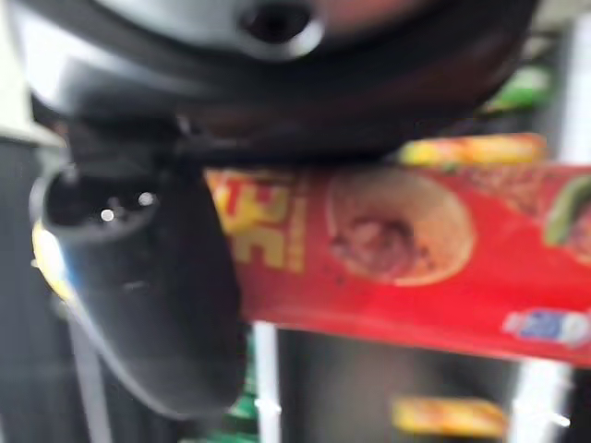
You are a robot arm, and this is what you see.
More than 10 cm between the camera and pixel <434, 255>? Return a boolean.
False
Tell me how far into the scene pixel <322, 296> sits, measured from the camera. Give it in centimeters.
7.5 cm
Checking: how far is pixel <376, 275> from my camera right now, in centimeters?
7.3 cm
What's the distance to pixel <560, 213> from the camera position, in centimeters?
7.1 cm
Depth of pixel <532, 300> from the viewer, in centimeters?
6.8 cm
